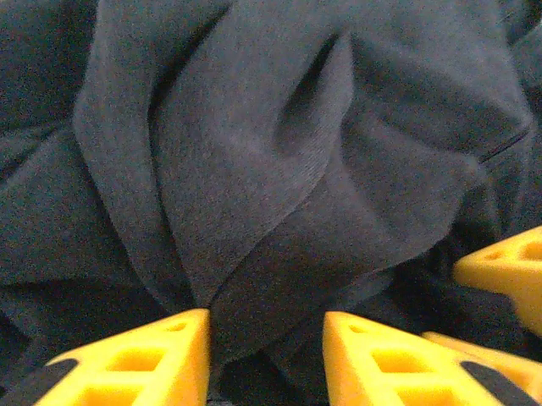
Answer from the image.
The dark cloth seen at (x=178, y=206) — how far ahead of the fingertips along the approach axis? 0.016 m
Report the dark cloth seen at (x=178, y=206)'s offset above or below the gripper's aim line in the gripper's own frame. up 0.030 m
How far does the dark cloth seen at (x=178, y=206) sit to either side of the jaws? left 0.026 m
